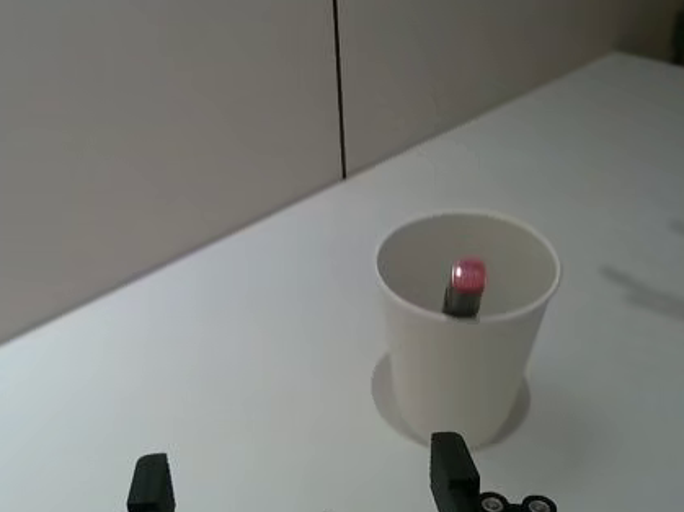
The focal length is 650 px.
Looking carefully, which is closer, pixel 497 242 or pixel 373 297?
pixel 497 242

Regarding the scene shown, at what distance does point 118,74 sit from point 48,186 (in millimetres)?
85

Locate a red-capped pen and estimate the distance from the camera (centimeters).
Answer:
(466,286), 33.0 centimeters

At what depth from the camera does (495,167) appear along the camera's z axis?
25.43 inches

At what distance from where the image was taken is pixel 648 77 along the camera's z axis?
2.751 feet

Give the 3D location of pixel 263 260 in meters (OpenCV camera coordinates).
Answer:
(-0.065, 0.003, 0.529)

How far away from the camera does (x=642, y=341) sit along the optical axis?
1.496 feet

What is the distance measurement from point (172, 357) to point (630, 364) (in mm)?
307

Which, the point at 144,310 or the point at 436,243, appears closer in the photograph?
the point at 436,243

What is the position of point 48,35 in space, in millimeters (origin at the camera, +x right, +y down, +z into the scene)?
(-173, -131, 361)

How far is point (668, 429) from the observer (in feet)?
1.300

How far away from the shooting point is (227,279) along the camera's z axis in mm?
507

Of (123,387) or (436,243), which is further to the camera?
(123,387)

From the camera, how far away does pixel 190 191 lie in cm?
47.0

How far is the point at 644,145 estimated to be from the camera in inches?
27.27

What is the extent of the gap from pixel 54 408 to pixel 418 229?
26.1 cm

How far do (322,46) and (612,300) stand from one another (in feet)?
0.946

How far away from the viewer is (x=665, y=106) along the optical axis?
773 mm
